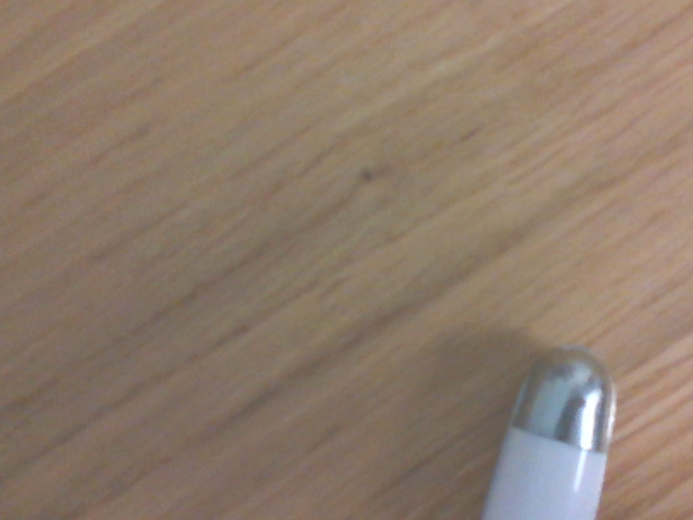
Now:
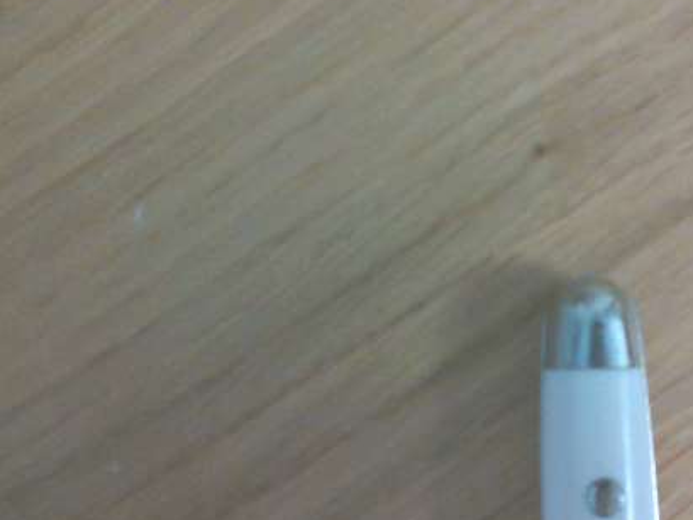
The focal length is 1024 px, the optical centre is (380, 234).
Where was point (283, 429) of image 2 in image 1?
[96, 451]
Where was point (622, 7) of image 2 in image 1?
[453, 35]
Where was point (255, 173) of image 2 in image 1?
[74, 189]
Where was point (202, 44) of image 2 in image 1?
[23, 54]
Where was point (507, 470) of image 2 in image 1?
[323, 495]
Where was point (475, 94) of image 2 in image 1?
[304, 116]
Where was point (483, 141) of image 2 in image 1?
[311, 164]
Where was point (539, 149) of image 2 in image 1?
[366, 175]
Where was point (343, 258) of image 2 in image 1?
[163, 278]
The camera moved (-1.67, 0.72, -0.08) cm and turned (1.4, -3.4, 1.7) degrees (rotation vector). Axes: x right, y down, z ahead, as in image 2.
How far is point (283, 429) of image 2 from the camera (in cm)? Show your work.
In image 1: (96, 451)
Lens distortion: small
With the camera's turn undone = (96, 451) rotated by (-1.4, 3.4, -1.7) degrees = (166, 481)
Parallax in x = 166 − 283 = -117 px
Pixels from centre = 166 − 380 = -214 px
Depth = (focal length × move right − pixels from centre × move ahead) ÷ parallax = (1024 × (-1.67) − (-214) × (-0.08)) ÷ (-117) = (-1710.08 − 17.12) ÷ (-117) = -1727.2 ÷ (-117) = 14.8 cm
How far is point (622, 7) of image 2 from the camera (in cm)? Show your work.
In image 1: (453, 35)
Lens distortion: small
With the camera's turn undone = (453, 35) rotated by (-1.4, 3.4, -1.7) degrees = (508, 57)
Parallax in x = 508 − 622 = -114 px
Pixels from centre = 508 − 380 = 128 px
Depth = (focal length × move right − pixels from centre × move ahead) ÷ parallax = (1024 × (-1.67) − 128 × (-0.08)) ÷ (-114) = (-1710.08 − (-10.24)) ÷ (-114) = -1699.84 ÷ (-114) = 14.9 cm
